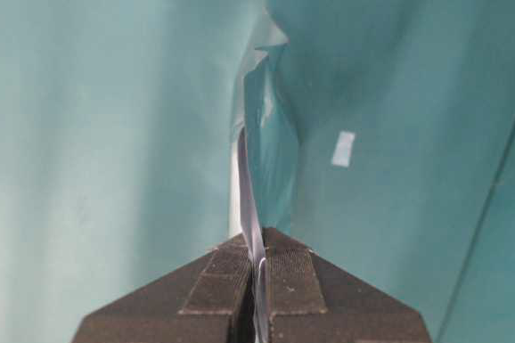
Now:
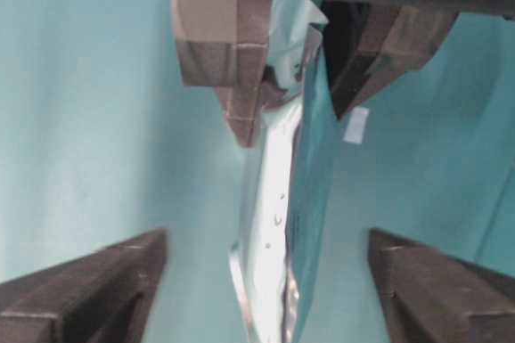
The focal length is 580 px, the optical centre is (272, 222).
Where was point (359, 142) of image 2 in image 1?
[347, 164]
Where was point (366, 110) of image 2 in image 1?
[352, 134]
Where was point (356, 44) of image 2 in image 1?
moved
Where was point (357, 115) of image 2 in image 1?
[344, 139]
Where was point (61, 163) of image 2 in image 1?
[64, 189]
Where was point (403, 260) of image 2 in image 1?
on the gripper
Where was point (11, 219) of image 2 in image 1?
[15, 243]
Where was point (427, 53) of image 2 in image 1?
moved
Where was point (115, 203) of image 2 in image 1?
[115, 226]
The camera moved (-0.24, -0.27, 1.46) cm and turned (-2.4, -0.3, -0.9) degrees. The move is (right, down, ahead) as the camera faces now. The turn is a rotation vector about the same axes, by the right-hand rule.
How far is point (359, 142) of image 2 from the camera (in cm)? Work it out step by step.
In image 1: (347, 164)
Lens distortion: small
Corrected for the turn = (347, 164) rotated by (2.4, 0.3, 0.9) degrees = (352, 141)
Disparity in x = 352 − 359 = -7 px, too small to triangulate
Depth ≈ 29.7 cm
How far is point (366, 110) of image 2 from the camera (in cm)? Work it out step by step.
In image 1: (352, 134)
Lens distortion: small
Corrected for the turn = (352, 134) rotated by (2.4, 0.3, 0.9) degrees = (357, 110)
Disparity in x = 357 − 366 = -9 px, too small to triangulate
Depth ≈ 29.0 cm
